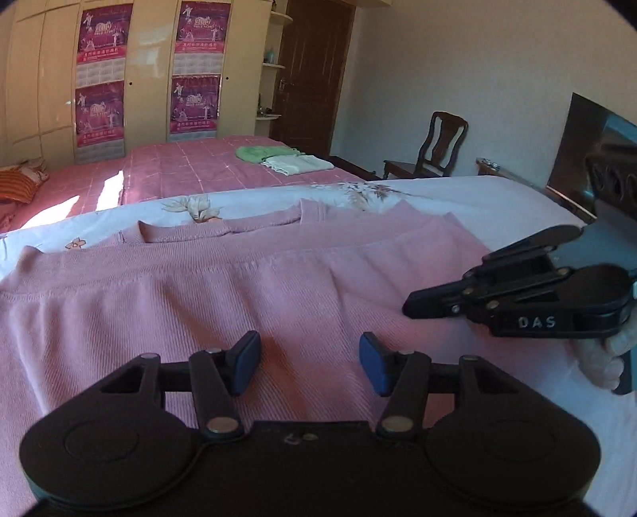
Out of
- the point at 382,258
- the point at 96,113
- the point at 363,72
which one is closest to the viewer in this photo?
the point at 382,258

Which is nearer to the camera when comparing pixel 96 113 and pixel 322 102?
pixel 96 113

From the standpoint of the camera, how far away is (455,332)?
7.19 inches

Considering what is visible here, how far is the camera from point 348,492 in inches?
1.69

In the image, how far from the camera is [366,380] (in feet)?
0.471

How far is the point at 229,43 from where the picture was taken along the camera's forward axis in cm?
169.4

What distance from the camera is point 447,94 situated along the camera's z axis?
1.978 metres

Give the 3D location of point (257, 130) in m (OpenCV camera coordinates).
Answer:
(-0.496, -1.292, 2.480)

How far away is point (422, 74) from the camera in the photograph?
82.67 inches

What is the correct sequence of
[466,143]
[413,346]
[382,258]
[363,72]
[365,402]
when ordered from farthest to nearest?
[363,72]
[466,143]
[382,258]
[413,346]
[365,402]

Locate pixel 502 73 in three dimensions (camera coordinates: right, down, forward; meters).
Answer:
(1.426, -1.474, 1.498)

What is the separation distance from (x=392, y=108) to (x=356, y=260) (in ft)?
9.446

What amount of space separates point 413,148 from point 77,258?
280.3cm

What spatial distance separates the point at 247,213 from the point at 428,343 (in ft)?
0.689

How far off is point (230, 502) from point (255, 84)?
2.567 meters

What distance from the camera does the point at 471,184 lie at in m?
0.556

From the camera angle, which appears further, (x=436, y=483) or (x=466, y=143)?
(x=466, y=143)

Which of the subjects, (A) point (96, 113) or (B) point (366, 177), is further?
(B) point (366, 177)

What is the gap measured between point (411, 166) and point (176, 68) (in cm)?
207.6

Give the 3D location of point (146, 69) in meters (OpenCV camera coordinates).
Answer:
(-1.167, -1.427, 1.493)

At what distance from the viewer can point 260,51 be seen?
186.4cm

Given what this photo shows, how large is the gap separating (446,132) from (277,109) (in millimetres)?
1646

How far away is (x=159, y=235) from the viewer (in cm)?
24.2
